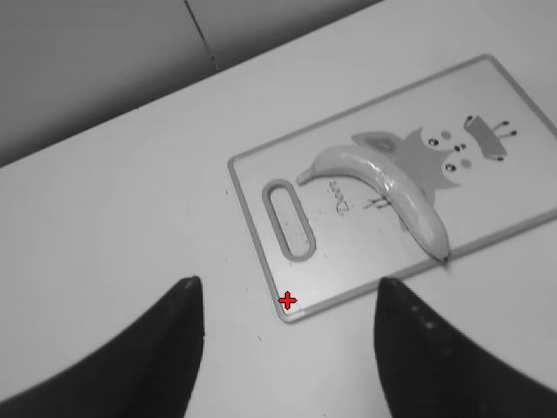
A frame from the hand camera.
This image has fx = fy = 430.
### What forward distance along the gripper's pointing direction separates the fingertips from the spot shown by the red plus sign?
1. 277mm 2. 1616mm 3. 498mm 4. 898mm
1. 277mm

